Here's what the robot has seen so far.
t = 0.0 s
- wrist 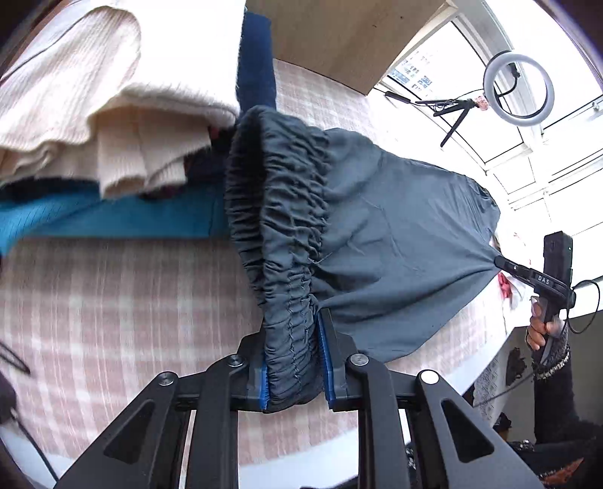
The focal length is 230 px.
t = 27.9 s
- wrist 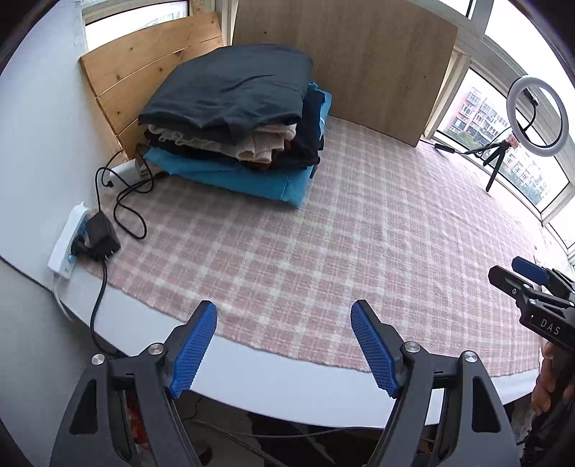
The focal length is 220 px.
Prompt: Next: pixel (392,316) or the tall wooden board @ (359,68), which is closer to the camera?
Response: pixel (392,316)

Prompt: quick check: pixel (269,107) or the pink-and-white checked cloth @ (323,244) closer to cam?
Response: pixel (269,107)

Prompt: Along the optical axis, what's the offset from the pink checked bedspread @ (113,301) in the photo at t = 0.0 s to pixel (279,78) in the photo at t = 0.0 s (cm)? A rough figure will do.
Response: 14 cm

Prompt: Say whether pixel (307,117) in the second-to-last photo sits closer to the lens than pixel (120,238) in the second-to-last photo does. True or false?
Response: false

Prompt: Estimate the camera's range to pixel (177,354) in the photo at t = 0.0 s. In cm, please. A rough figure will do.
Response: 13 cm

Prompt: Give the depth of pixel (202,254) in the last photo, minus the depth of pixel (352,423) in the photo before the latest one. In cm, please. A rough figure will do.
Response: 9 cm

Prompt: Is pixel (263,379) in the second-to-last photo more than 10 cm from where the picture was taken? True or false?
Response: false

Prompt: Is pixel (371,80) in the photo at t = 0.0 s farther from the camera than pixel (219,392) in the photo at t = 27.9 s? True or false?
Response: true

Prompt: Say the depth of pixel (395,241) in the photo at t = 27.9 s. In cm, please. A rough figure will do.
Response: 34 cm

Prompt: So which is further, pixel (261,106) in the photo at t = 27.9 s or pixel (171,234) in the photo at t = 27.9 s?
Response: pixel (171,234) in the photo at t = 27.9 s

